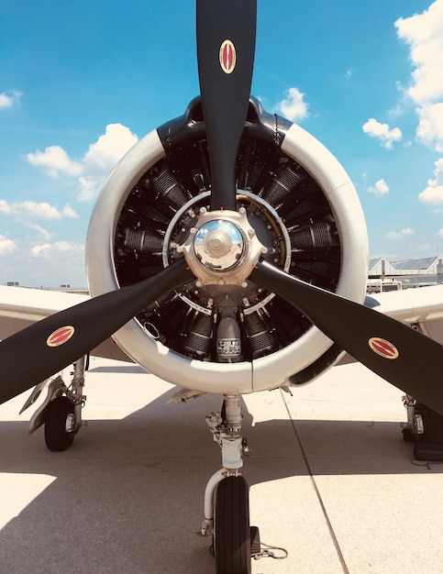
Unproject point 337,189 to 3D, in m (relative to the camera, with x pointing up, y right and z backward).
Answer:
(0.65, 0.77, -3.22)

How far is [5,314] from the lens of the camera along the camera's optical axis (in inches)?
201

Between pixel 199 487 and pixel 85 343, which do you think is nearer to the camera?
pixel 85 343

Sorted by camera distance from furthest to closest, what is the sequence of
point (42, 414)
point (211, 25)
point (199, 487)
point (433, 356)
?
point (42, 414)
point (199, 487)
point (211, 25)
point (433, 356)

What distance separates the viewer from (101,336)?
2.94 metres

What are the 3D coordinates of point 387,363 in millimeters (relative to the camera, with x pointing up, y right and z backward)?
(-448, 971, -2820)

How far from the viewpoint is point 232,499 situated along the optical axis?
314 centimetres

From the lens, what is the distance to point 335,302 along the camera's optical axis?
2889 mm

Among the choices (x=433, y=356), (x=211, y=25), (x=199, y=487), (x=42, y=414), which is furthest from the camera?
(x=42, y=414)

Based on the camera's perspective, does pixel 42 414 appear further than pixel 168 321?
Yes

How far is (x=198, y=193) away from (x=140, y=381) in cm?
769

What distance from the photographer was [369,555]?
330 cm

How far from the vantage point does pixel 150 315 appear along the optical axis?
11.9 ft

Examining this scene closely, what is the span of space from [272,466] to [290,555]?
1861 millimetres

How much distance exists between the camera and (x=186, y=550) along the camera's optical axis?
336 centimetres

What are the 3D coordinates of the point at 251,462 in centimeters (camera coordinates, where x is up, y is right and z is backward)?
(-192, 33, -529)

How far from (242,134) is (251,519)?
298cm

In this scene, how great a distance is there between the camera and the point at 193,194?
3637 millimetres

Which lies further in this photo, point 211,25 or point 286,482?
point 286,482

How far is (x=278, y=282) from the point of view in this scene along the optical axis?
9.82 feet

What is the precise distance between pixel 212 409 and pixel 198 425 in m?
1.14

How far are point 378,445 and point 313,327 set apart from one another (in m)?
3.35

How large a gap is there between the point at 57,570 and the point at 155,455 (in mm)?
2422
